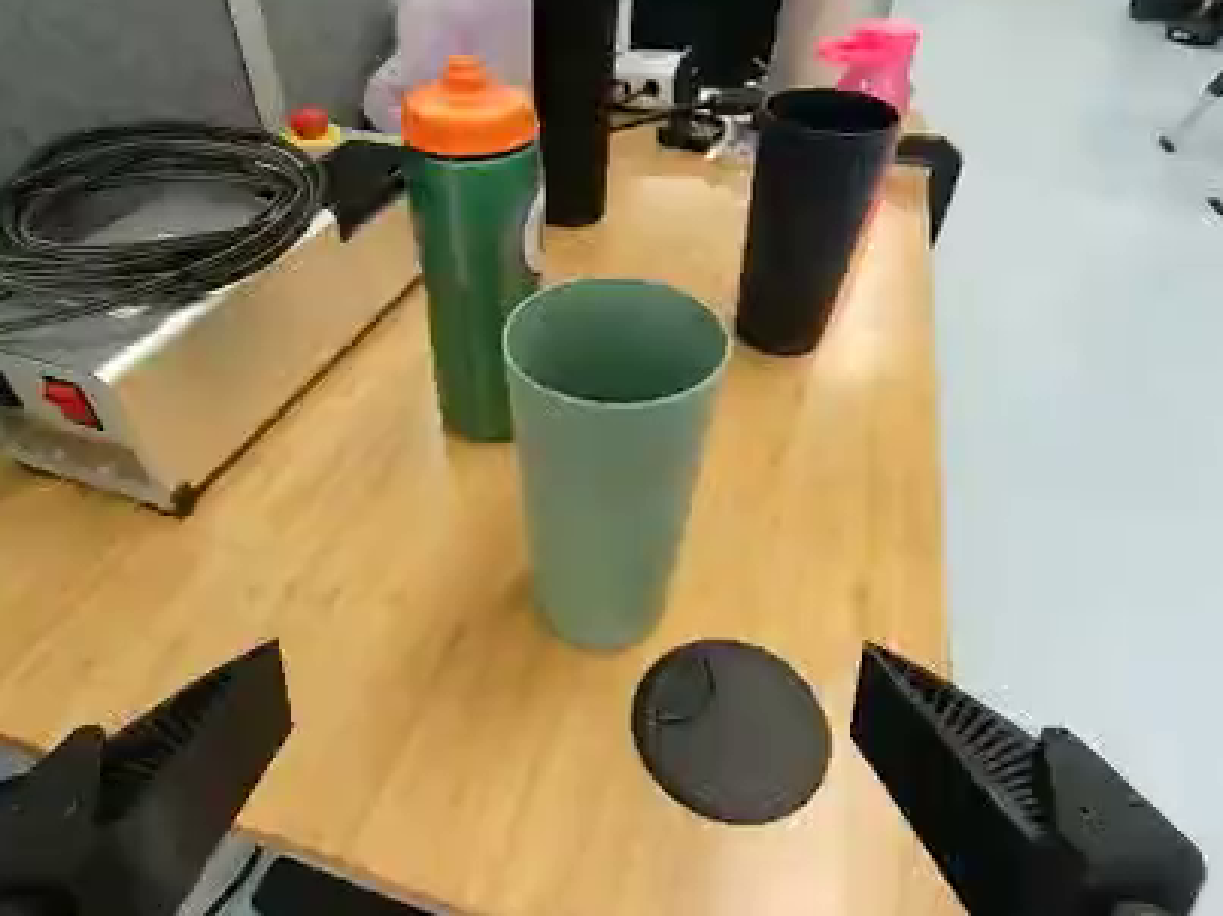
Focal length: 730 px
**Were the pale green cup swapped with the dark tumbler, would the pale green cup move toward the right side of the frame?**
Yes

**Split the photo with one vertical cut so the dark tumbler and the pale green cup land in different parts: is the pale green cup in the right or left part?**
Left

**A graduated filter darkens the photo progressively toward its bottom edge. Which of the pale green cup or the dark green bottle @ (468, 125) gets darkened more?**
The pale green cup

